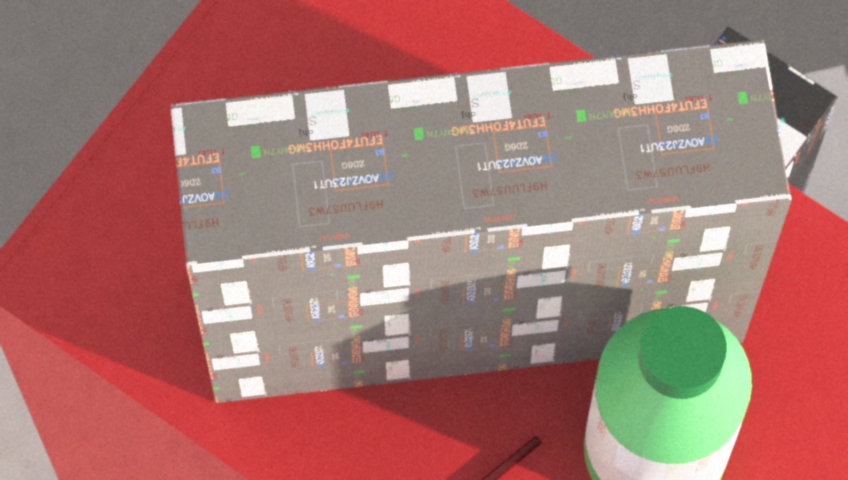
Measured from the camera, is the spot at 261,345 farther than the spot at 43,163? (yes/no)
no
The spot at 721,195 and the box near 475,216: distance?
84mm
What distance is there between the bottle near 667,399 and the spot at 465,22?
235mm
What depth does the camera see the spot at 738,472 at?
1160mm
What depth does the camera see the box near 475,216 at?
1023mm
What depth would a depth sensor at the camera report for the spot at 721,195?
1026mm
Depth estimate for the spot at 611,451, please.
1101mm
